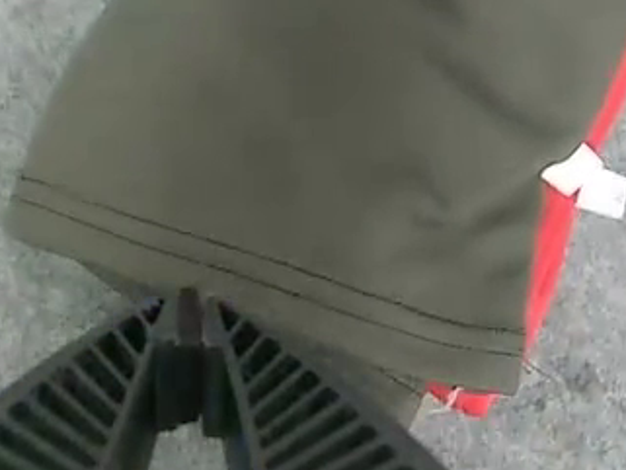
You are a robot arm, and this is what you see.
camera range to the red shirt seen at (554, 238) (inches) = 11.1
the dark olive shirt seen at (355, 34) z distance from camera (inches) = 10.6
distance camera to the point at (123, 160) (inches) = 10.2
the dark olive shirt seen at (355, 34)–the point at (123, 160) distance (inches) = 3.2
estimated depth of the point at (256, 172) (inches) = 10.1
